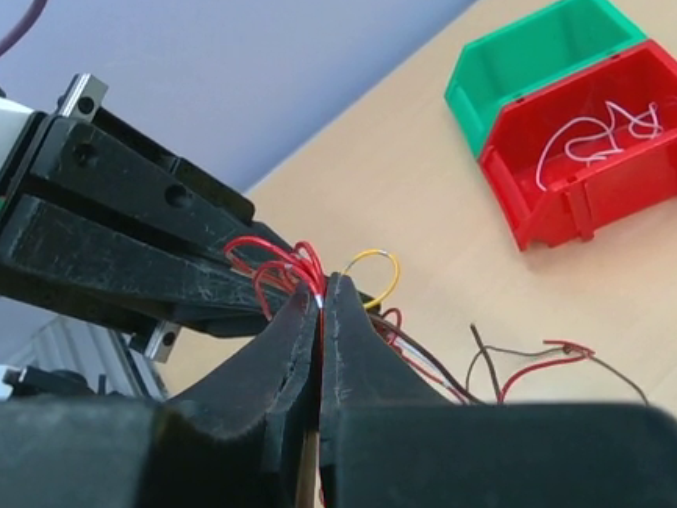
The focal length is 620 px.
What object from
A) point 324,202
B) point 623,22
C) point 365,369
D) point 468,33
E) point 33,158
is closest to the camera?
point 365,369

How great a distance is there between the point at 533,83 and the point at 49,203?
58.2 centimetres

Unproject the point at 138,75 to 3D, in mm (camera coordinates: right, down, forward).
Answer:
(-229, -204, 696)

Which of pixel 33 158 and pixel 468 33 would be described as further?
pixel 468 33

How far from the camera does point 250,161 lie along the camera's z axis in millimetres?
823

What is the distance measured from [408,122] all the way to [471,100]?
0.089 metres

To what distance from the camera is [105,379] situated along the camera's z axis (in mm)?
669

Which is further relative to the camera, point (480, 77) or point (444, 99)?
point (444, 99)

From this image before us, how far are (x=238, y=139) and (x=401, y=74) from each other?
0.229 meters

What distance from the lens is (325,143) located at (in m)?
0.773

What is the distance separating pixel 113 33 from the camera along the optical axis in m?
0.661

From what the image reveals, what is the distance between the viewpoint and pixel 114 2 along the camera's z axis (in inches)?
25.50

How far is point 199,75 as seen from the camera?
2.402ft

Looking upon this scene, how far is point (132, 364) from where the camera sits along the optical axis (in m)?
0.674

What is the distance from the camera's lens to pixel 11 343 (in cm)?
78.1

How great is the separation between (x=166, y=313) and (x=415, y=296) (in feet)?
1.180

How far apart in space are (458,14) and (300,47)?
0.263m

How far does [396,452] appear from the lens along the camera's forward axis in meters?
0.033

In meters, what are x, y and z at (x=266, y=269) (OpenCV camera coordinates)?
(-0.025, 0.005, 0.214)

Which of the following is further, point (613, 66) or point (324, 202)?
point (324, 202)

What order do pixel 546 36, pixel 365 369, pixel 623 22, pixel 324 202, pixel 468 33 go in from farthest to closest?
pixel 468 33 > pixel 324 202 > pixel 546 36 > pixel 623 22 > pixel 365 369

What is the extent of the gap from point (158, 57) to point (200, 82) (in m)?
0.059

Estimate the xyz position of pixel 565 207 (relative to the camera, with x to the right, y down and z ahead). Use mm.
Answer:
(179, -37, 482)
